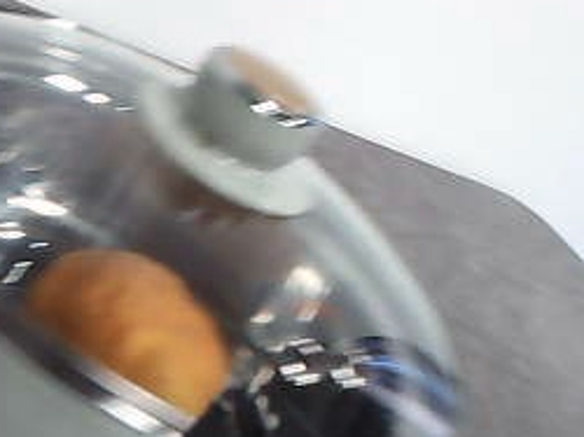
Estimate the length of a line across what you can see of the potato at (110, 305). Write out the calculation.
True span ≈ 8.2 cm
Opposite edges: (46, 268), (230, 374)
Span in the image = √((230 − 46)² + (374 − 268)²) = 212 px
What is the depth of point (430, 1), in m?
1.020
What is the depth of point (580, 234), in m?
1.317
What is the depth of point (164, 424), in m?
0.265
